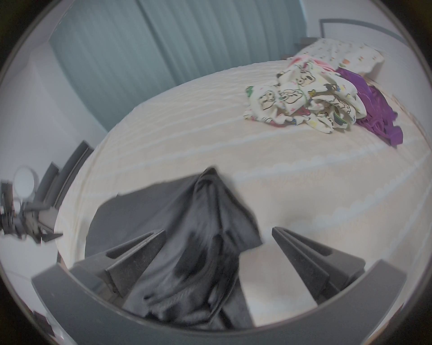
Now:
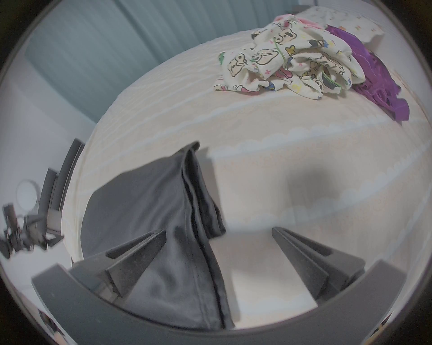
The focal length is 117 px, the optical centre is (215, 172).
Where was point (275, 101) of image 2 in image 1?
[297, 134]
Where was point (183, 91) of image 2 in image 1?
[212, 115]
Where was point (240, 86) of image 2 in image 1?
[270, 119]
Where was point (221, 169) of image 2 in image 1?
[261, 186]
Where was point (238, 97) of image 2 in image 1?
[267, 127]
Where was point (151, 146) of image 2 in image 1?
[185, 160]
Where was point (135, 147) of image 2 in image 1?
[163, 158]
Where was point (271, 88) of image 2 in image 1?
[293, 122]
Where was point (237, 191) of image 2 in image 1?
[276, 204]
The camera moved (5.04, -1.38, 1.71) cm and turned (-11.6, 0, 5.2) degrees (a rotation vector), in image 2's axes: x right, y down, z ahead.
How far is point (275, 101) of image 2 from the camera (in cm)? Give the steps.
In image 1: (297, 134)
Lens distortion: too large to triangulate
Depth: about 13.4 cm
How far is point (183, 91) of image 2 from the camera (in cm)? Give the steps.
In image 1: (212, 115)
Lens distortion: too large to triangulate
Depth: about 23.4 cm
